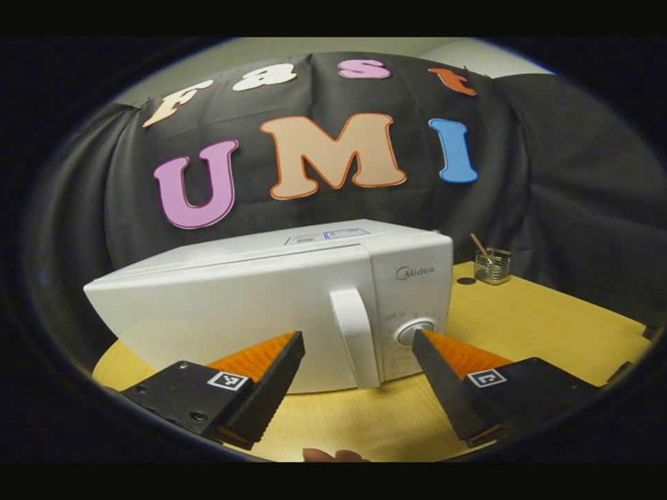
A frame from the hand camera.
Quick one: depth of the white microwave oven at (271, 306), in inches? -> I'd say 7 in.
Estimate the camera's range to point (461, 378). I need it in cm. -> Its depth is about 7 cm.
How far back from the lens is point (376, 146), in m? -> About 0.53 m from the camera.
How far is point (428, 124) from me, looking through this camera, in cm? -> That's 51 cm.
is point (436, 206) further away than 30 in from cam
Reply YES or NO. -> NO.
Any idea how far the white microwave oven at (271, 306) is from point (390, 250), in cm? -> 11 cm or so.
